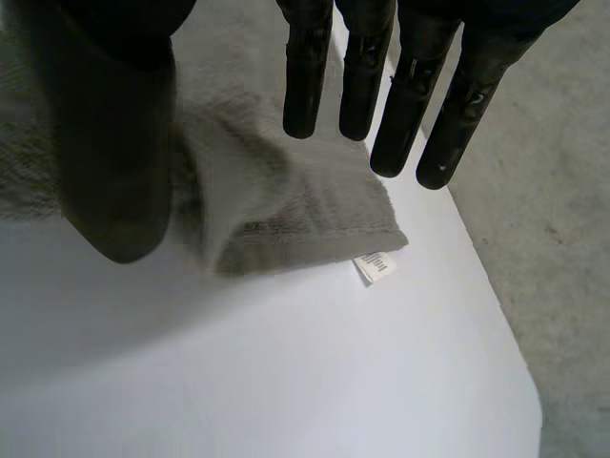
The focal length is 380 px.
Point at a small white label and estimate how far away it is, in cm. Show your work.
Position in the image: (375, 267)
Endpoints: (368, 254), (382, 277)
Size in pixels = sqrt((382 - 368)**2 + (277 - 254)**2) = 27 px
True size ~ 2.3 cm
Depth = focal length * true size / size in pixels = 380 * 2.3 / 27 = 32.4 cm
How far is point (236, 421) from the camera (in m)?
0.16
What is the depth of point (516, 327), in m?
0.57
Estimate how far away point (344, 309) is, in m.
0.25
